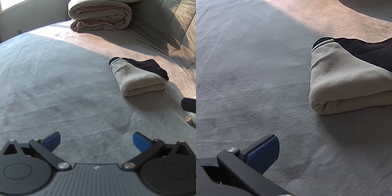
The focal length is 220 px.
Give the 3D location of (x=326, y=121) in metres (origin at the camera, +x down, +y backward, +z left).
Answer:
(0.041, -0.376, -0.056)

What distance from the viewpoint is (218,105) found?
1.536 ft

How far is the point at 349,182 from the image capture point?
29.4cm

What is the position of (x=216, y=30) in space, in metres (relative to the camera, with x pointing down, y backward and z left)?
(-0.232, -0.726, 0.289)

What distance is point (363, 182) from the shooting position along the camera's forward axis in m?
0.287

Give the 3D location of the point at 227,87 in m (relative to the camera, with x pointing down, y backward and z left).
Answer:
(-0.023, -0.502, 0.160)

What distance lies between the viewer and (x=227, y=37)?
66.5 cm

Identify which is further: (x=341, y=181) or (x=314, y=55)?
(x=314, y=55)

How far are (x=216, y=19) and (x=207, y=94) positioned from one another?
43.8 cm

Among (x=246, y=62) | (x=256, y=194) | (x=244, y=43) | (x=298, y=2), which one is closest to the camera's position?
(x=256, y=194)

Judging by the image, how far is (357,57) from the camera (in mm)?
395

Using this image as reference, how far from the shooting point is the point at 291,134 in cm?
37.5

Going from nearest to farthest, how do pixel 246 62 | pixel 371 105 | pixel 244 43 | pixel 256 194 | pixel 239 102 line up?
pixel 256 194 < pixel 371 105 < pixel 239 102 < pixel 246 62 < pixel 244 43

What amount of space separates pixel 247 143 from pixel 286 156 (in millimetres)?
81

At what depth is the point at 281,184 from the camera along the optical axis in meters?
0.319

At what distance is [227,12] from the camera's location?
0.815m

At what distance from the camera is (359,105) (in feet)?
1.188

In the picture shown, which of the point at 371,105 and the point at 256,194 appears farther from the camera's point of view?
the point at 371,105

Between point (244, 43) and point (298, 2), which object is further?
point (298, 2)

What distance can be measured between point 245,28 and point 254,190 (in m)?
0.677

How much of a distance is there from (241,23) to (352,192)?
2.084 ft

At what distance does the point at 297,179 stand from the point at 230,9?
0.761 metres

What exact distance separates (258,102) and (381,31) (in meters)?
0.339
